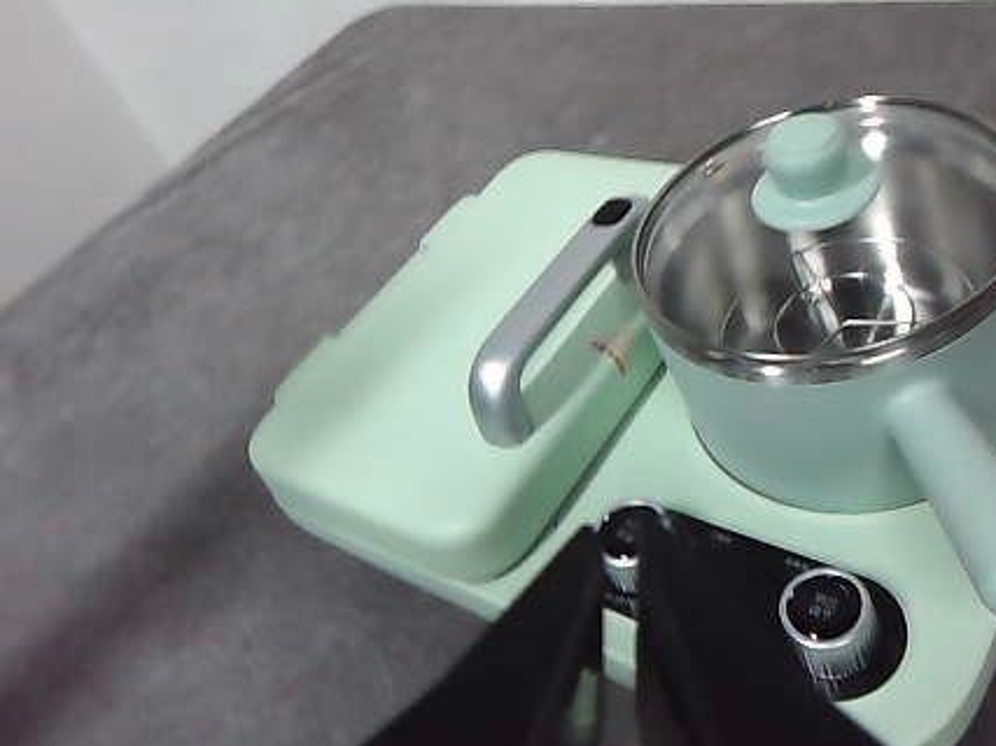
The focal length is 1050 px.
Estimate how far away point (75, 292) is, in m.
0.868
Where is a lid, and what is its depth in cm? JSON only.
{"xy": [843, 234], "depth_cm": 41.7}
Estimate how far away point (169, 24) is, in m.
1.398
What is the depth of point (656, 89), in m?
0.816
